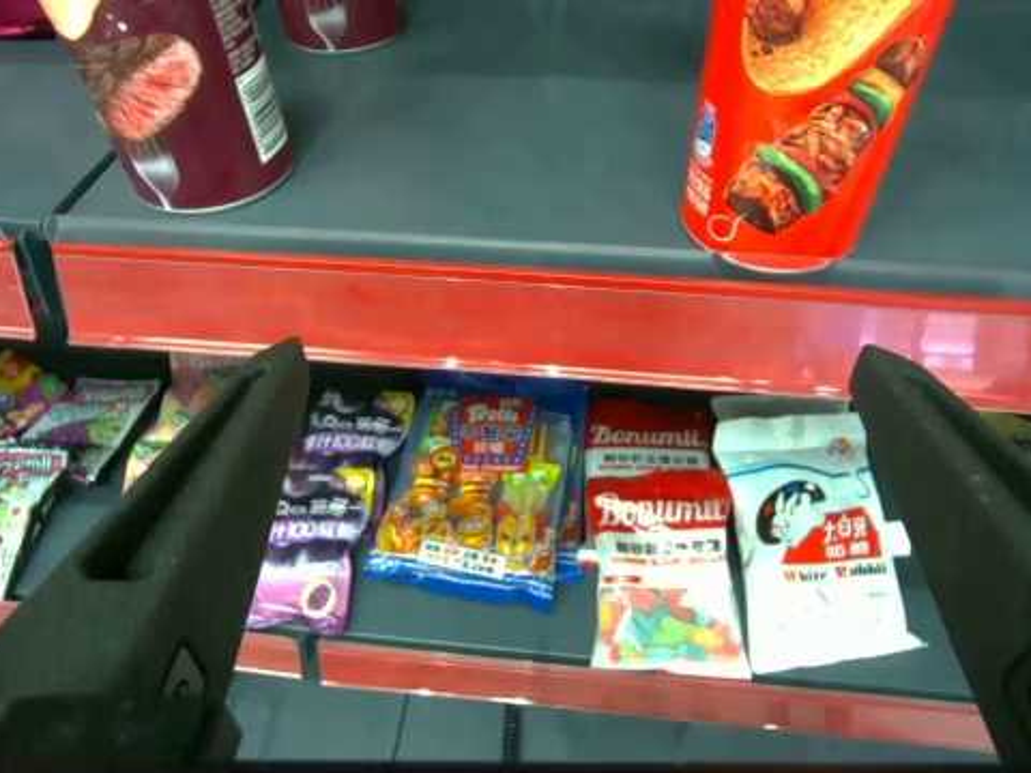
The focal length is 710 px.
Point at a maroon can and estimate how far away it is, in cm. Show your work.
Pixel: (168, 54)
Edge pixels: (98, 114), (265, 66)
Size in the image = sqrt((265 - 98)^2 + (114 - 66)^2) = 174 px
Actual size: about 6.2 cm
Depth = focal length * actual size / size in the image = 710 * 6.2 / 174 = 25.3 cm
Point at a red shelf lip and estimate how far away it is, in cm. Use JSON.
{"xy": [770, 707], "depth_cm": 56.7}
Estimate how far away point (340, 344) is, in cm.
26.8
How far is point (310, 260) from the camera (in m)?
0.258
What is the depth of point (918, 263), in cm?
24.7
